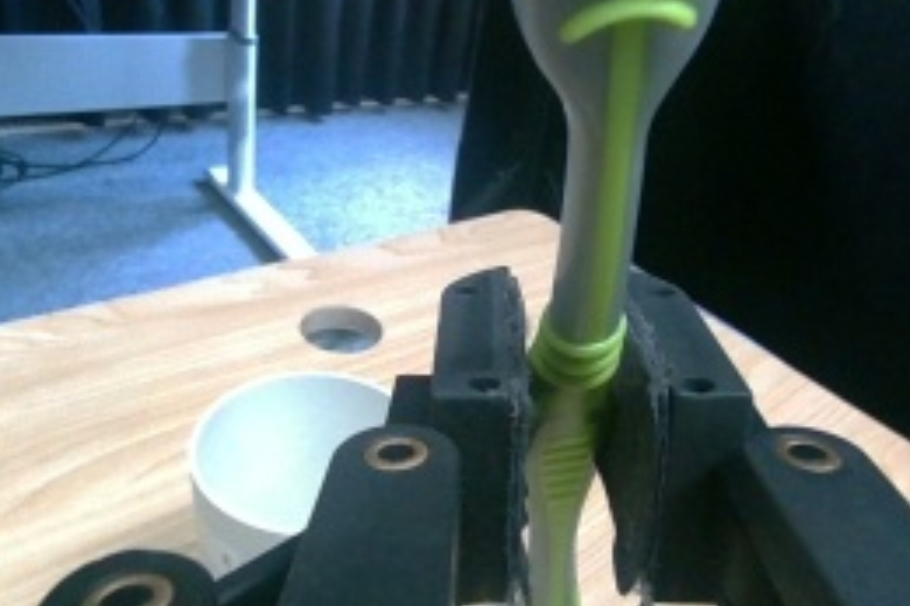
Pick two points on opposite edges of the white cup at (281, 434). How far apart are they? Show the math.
Real span ~ 7.1 cm
Opposite edges: (201, 540), (328, 373)
Apparent span = sqrt((328 - 201)**2 + (540 - 373)**2) = 210 px
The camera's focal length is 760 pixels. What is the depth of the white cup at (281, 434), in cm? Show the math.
Depth = focal length * real span / apparent span = 760 * 7.1 / 210 = 25.7 cm
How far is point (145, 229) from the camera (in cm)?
169.7
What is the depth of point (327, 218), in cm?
190.6
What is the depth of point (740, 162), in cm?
129.4
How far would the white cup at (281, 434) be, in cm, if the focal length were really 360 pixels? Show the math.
Depth = focal length * real span / apparent span = 360 * 7.1 / 210 = 12.2 cm
